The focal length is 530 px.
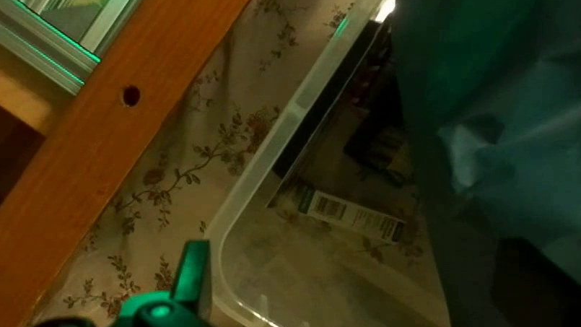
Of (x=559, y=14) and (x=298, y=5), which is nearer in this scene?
(x=559, y=14)

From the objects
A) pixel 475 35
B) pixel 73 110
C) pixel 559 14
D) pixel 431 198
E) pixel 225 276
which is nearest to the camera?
pixel 559 14

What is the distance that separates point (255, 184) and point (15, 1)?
0.295 metres

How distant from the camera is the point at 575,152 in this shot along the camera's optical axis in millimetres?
201

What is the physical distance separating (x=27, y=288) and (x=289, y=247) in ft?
0.811

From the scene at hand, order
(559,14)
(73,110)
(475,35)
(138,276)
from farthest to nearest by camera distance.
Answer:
1. (138,276)
2. (73,110)
3. (475,35)
4. (559,14)

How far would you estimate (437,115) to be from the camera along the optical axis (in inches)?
8.54

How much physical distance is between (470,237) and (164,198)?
0.371 meters

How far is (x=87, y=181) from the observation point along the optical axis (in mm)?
399

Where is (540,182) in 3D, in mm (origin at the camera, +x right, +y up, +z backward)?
(90, -7, -199)

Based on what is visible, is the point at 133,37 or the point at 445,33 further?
the point at 133,37

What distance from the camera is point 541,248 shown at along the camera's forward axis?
197 mm

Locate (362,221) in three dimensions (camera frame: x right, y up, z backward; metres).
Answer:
(0.070, -0.057, -0.519)

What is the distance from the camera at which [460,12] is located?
0.229 m

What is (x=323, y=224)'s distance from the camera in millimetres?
548

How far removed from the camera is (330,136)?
535 millimetres

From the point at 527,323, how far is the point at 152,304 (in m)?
0.098

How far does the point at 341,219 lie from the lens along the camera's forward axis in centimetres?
51.2

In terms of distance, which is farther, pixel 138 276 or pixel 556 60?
pixel 138 276

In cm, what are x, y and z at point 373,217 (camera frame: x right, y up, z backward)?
(8.0, -5.3, -51.8)

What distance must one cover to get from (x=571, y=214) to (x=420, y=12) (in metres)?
0.142

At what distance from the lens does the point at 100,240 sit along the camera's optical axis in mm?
534

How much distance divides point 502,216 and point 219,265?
0.137 meters
